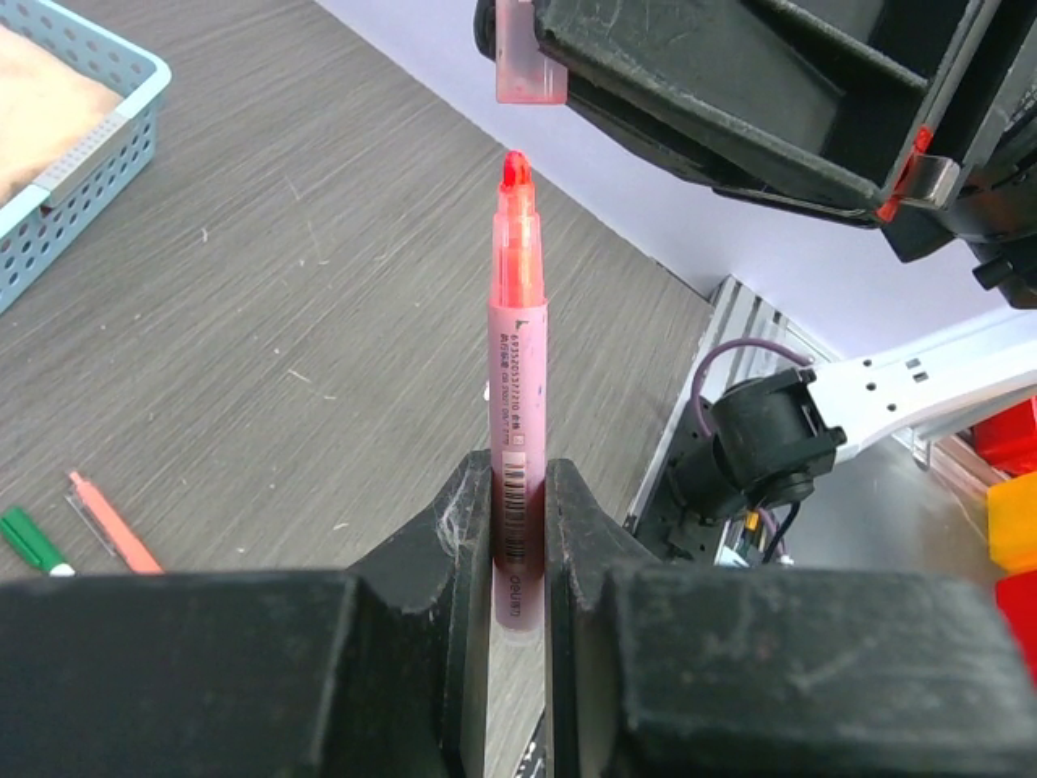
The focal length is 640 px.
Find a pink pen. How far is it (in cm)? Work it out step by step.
Location: (516, 290)
Opposite edges: (490, 391), (545, 391)
Size in pixels = 545 - 490 = 55 px
Actual size ≈ 1.0 cm
Depth = focal length · actual size / size in pixels = 640 · 1.0 / 55 = 11.6 cm
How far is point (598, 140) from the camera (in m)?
0.698
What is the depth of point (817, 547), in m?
0.587
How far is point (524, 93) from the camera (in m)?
0.107
